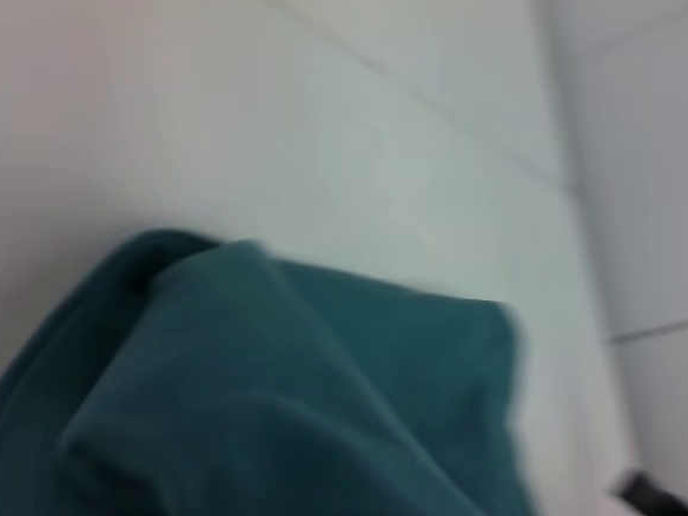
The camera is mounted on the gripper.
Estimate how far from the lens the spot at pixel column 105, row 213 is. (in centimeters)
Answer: About 29.9 cm
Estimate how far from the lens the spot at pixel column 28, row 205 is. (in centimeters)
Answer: About 27.2 cm
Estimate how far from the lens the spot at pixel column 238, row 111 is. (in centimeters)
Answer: About 38.9 cm
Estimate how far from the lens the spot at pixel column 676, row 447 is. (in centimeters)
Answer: About 86.8 cm
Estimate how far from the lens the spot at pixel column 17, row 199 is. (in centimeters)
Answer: About 26.9 cm
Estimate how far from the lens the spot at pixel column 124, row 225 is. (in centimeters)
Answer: About 30.6 cm
